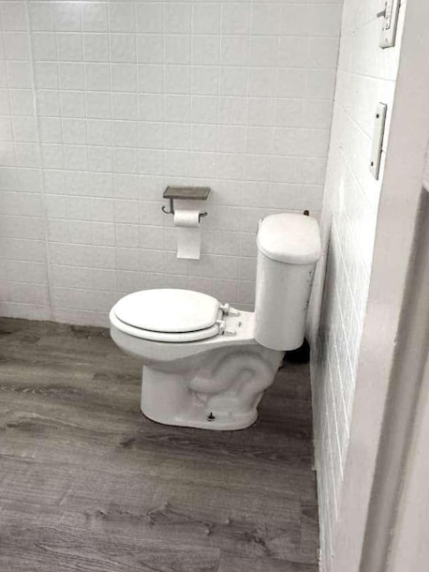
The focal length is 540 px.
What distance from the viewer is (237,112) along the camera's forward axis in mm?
2286

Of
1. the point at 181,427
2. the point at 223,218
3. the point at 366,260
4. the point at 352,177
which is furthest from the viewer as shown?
the point at 223,218

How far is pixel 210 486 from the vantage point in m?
1.83

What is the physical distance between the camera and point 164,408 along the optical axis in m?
2.07

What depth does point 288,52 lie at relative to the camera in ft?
7.10

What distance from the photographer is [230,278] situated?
2.58 meters

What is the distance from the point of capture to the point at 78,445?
1.98 metres

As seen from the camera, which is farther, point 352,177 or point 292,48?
point 292,48

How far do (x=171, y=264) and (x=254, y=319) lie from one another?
0.73 m

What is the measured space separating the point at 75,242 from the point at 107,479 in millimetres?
1199

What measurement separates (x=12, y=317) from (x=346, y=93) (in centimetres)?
198

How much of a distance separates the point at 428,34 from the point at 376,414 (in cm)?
33

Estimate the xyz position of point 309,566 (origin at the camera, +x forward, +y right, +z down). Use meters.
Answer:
(1.57, 0.27, 0.78)

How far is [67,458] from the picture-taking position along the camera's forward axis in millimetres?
1923

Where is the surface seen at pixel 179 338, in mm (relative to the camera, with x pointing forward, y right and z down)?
(1867, -120, 179)

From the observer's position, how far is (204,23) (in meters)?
2.16

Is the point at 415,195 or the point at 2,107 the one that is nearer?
the point at 415,195

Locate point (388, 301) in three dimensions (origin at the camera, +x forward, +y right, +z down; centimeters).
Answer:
(49, 16, 1)

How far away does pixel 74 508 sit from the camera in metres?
1.72

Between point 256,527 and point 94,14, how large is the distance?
2.02 m

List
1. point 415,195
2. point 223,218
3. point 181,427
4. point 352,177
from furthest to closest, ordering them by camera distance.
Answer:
point 223,218 > point 181,427 > point 352,177 > point 415,195

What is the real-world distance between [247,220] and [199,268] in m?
0.33

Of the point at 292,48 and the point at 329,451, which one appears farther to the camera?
the point at 292,48
